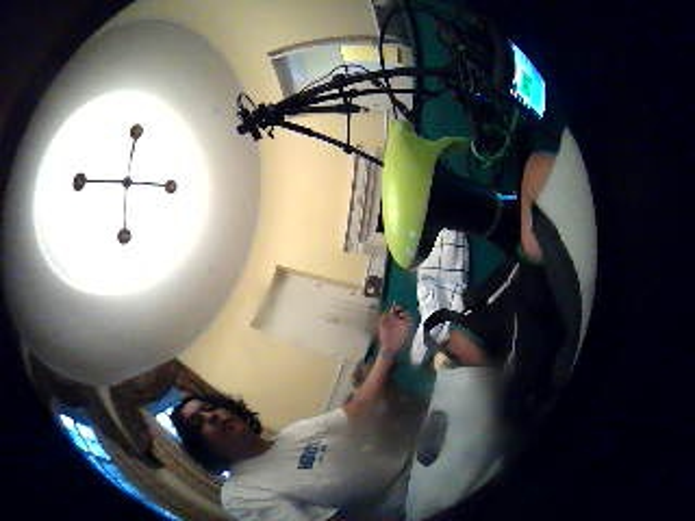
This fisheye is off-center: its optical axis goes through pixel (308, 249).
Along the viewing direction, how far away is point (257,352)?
2.77 m

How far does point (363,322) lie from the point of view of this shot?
3.08 m

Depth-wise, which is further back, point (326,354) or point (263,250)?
point (263,250)

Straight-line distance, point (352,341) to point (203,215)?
3.76 m

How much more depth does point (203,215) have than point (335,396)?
0.87 m

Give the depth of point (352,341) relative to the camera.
2.83 m

